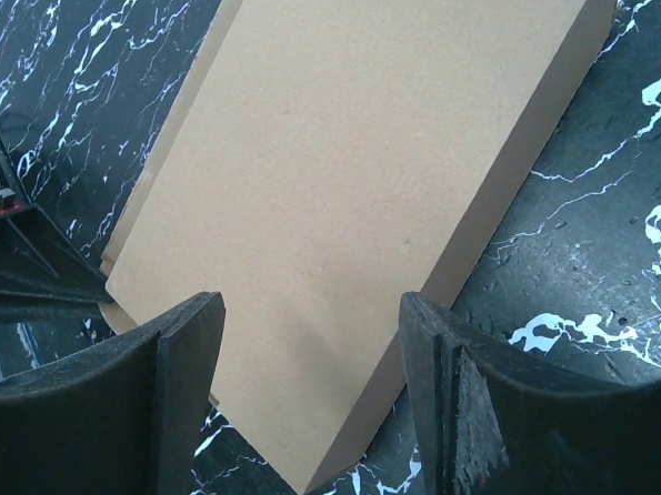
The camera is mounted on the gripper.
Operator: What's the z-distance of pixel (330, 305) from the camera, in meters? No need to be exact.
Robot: 0.20
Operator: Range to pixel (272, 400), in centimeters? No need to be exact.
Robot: 20
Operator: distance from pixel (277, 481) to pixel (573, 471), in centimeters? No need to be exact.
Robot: 25
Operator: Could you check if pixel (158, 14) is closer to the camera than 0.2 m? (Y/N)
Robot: N.
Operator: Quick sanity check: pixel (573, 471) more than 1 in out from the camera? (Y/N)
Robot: Y.
